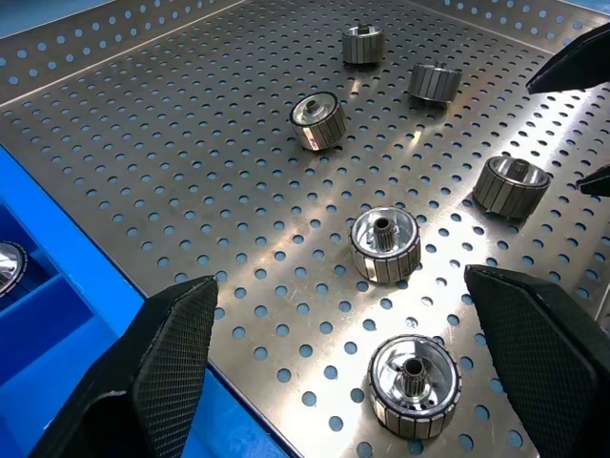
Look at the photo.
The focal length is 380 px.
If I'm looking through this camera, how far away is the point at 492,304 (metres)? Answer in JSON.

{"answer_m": 0.091}

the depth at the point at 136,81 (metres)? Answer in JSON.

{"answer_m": 0.341}

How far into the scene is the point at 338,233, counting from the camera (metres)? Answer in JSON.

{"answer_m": 0.227}

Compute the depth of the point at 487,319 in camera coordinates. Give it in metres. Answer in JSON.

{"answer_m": 0.094}

